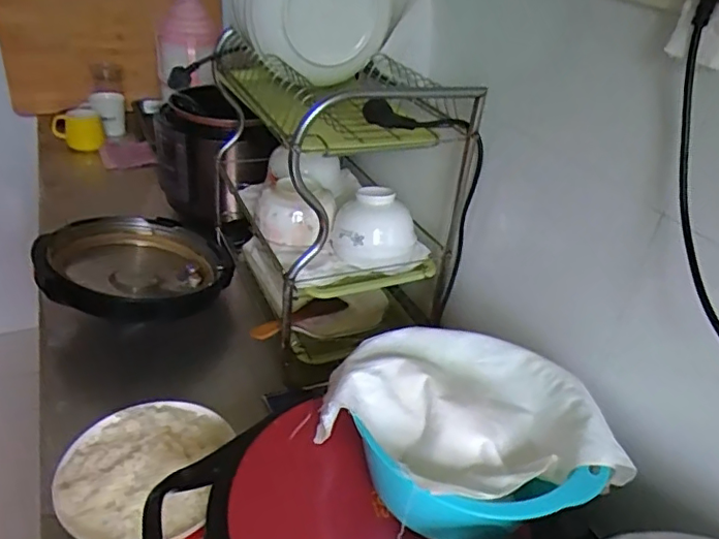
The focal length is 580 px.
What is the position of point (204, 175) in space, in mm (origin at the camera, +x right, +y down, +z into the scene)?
(-269, -163, 998)

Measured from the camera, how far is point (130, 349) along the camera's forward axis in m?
0.888

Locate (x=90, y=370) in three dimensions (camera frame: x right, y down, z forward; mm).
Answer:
(-418, 156, 897)

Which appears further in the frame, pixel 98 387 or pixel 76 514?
pixel 98 387

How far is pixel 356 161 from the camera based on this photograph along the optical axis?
41.41 inches

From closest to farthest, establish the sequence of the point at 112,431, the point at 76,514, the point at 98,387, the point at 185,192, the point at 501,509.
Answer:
the point at 501,509
the point at 76,514
the point at 112,431
the point at 98,387
the point at 185,192

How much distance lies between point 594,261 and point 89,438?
0.771 meters

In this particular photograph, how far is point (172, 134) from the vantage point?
3.445 feet

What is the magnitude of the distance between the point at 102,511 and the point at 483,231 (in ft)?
1.953

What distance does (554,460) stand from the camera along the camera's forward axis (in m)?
0.503

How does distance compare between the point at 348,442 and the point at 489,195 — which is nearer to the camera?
the point at 348,442

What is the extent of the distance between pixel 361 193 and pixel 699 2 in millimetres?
466

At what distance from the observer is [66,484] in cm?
63.5

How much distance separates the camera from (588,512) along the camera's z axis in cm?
52.4

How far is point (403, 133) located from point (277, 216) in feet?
0.782

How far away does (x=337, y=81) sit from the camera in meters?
0.809

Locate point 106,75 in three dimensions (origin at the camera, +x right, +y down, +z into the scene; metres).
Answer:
(-0.647, -0.496, 1.479)

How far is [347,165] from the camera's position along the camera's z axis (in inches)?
41.35

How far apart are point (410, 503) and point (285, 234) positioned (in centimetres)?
45.7

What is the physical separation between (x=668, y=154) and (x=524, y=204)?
0.370 metres

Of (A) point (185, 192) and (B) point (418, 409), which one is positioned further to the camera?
(A) point (185, 192)

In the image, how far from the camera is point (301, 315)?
872 mm

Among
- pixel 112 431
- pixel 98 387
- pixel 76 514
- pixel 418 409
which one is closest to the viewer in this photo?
pixel 418 409
